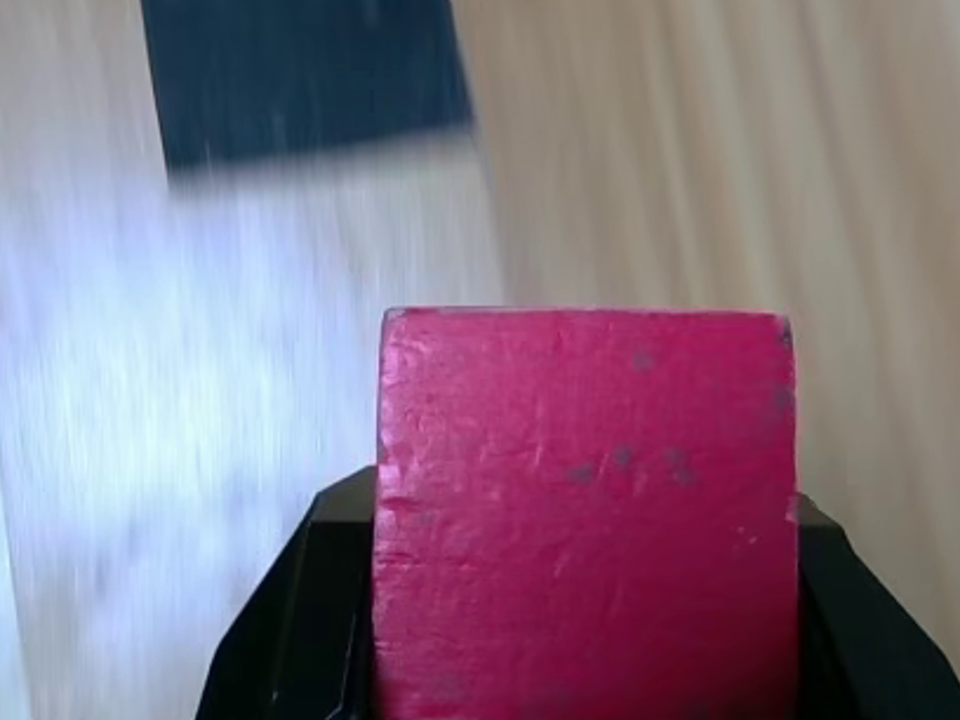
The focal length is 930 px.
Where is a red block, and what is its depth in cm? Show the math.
Location: (587, 518)
Edge pixels: (372, 519), (796, 519)
Apparent size = 796 − 372 = 424 px
Real size ≈ 4.0 cm
Depth = focal length × real size ÷ apparent size = 930 × 4.0 ÷ 424 = 8.8 cm
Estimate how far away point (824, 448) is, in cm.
13.7
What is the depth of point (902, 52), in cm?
14.9
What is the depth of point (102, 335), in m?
0.141
